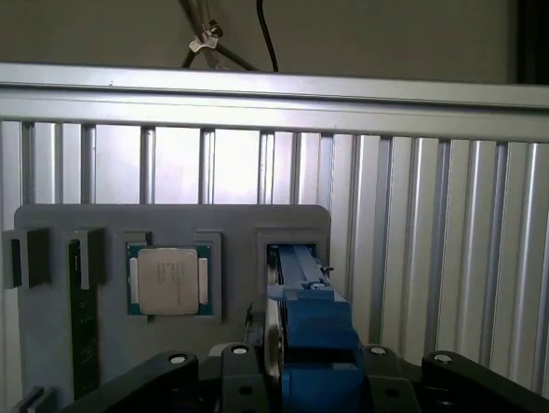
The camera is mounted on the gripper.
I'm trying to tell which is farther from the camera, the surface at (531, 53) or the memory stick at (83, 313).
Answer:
surface at (531, 53)
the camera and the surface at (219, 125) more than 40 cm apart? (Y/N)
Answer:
N
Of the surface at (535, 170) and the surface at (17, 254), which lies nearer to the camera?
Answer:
surface at (17, 254)
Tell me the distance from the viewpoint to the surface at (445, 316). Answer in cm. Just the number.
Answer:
25.7
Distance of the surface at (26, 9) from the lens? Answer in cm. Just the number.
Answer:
103.2
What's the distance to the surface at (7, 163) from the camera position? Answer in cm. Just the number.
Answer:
24.2
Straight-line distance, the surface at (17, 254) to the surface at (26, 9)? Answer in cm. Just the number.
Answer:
114.0
